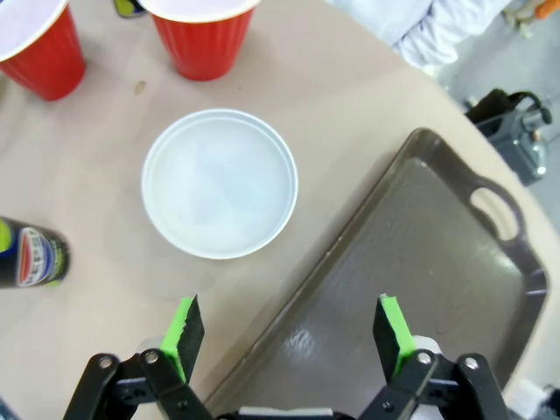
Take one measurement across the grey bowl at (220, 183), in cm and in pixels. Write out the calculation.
Actual span ~ 11.5 cm
Opposite edges: (141, 184), (297, 184)
Span in the image = 297 - 141 = 156 px
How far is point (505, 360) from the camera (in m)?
0.29
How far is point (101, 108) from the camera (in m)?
0.26
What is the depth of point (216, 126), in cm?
24.7
